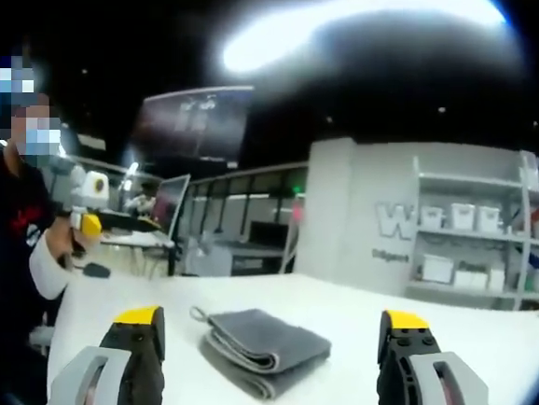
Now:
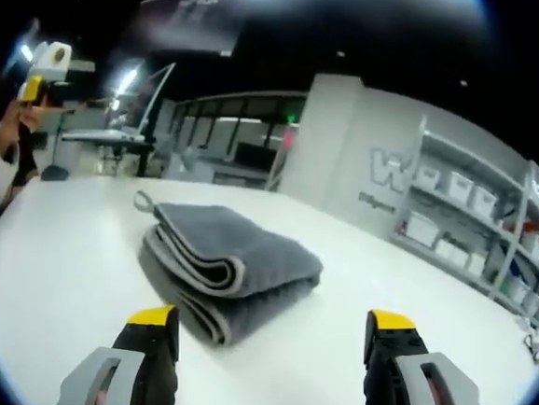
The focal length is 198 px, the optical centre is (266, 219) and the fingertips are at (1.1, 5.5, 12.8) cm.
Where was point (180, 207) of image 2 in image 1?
[225, 315]
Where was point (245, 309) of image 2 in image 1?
[282, 377]
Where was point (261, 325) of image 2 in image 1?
[292, 385]
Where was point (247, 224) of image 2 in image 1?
[275, 321]
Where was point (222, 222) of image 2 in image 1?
[258, 323]
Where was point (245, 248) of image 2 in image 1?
[277, 342]
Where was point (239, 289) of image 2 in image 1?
[277, 368]
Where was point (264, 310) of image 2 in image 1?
[293, 376]
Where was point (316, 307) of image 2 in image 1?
[330, 370]
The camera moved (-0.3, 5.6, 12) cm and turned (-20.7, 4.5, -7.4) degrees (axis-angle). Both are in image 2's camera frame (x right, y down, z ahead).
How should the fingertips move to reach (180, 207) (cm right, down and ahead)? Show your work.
Match in image 1: (225, 315)
Lens distortion: large, but it has little effect on this depth
Corrected for the turn = (225, 315) rotated by (20.7, -4.5, 7.4) degrees = (206, 232)
Disparity in x = 206 − 180 = 26 px
Pixels from centre = 206 − 266 = -60 px
Depth = (focal length × move right − pixels from centre × move ahead) ÷ disparity = (198 × (-0.3) − (-60) × 12) ÷ 26 = (-59.4 − (-720)) ÷ 26 = 660.6 ÷ 26 = 25.4 cm
Right of the camera ≈ -11.8 cm
Down from the camera ≈ -1.6 cm
From the fingertips = (right, down, depth) − fingertips = (-11.8, -1.6, 25.4) − (1.1, 5.5, 12.8) = (-12.9, -7.1, 12.6) cm
Would the fingertips close on that exact spot? no
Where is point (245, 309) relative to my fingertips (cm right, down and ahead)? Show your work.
Match in image 1: (282, 377)
Lens distortion: too large to triangulate
Estimated depth ≈ 16.1 cm
Right of the camera ≈ -1.8 cm
Down from the camera ≈ 8.0 cm
From the fingertips = (right, down, depth) − fingertips = (-1.8, 8.0, 16.1) − (1.1, 5.5, 12.8) = (-2.9, 2.5, 3.3) cm
Would the fingertips close on that exact spot? no
